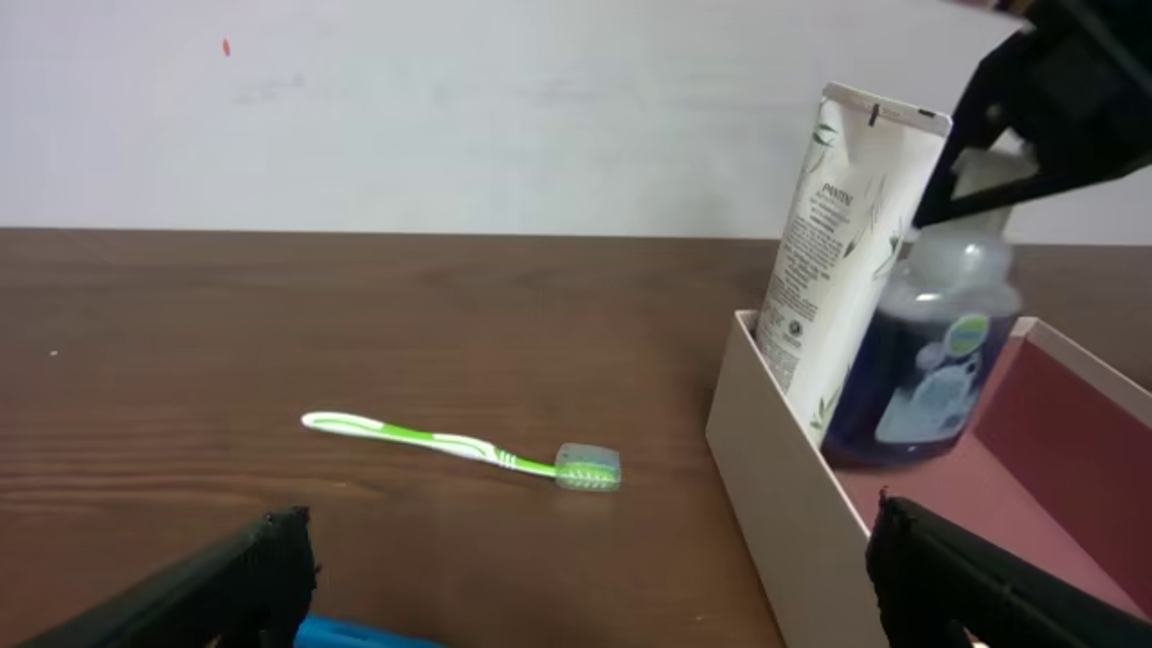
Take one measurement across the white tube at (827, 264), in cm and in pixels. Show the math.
Physical span ~ 5.1 cm
Edges: (778, 250), (884, 281)
Apparent span = sqrt((884 - 778)**2 + (281 - 250)**2) = 110 px
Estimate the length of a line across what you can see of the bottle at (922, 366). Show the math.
Physical span ~ 13.8 cm
Edges: (881, 464), (988, 213)
Apparent span = sqrt((988 - 881)**2 + (464 - 213)**2) = 273 px
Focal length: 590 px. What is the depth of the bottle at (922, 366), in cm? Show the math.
Distance from the camera = focal length * physical span / apparent span = 590 * 13.8 / 273 = 29.8 cm
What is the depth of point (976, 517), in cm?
32.6
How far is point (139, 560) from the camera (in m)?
0.266
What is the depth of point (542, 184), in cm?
59.1
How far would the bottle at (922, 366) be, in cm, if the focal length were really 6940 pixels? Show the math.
Distance from the camera = focal length * physical span / apparent span = 6940 * 13.8 / 273 = 350.8 cm
